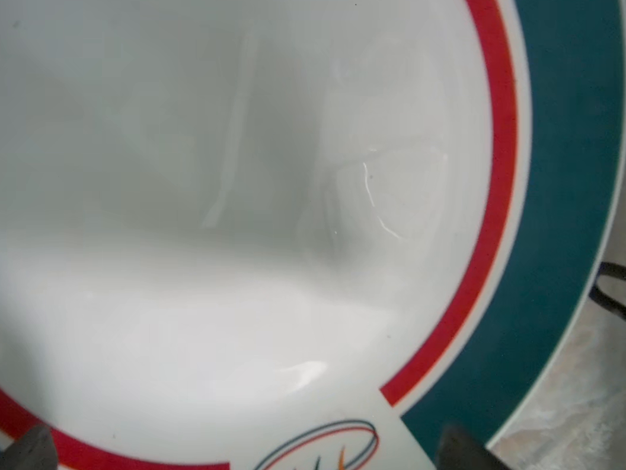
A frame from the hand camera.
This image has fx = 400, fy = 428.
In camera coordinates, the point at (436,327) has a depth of 133mm.
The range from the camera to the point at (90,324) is 100mm.
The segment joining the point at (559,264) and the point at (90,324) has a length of 132mm.
